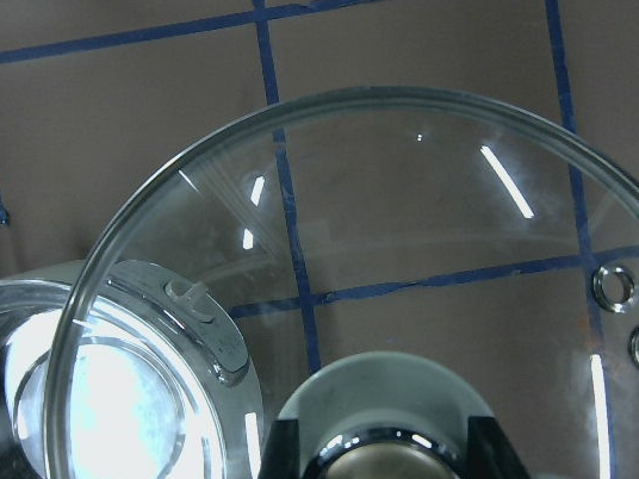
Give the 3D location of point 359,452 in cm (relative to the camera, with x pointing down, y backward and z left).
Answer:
(5.4, -14.0, -1.0)

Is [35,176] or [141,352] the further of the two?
[35,176]

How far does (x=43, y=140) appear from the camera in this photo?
466mm

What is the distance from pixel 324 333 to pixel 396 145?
0.165 m

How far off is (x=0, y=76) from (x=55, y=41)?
0.055 metres

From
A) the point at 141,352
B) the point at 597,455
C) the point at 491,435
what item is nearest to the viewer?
the point at 491,435

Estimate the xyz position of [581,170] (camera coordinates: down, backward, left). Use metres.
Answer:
(-0.026, -0.205, -0.099)

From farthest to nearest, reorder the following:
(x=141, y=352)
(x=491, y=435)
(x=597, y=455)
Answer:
(x=597, y=455), (x=141, y=352), (x=491, y=435)

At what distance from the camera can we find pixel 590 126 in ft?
1.439

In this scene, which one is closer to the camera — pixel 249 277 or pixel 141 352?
pixel 141 352

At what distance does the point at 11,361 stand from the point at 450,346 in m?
0.340

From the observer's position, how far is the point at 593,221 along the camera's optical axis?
0.430 metres

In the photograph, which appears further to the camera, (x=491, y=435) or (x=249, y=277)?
(x=249, y=277)

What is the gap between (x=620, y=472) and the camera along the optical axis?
0.438 metres

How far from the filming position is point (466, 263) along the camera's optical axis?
0.447m

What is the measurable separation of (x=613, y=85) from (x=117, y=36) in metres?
0.406

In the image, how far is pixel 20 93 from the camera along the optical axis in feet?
1.528

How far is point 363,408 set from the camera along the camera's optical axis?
0.157 meters

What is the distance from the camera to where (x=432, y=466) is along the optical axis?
0.137 m

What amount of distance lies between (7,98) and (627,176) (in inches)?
18.42

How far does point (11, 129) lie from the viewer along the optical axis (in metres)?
0.467

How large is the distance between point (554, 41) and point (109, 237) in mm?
388

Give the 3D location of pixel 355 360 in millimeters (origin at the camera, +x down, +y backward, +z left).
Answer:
(37, -170, -11)
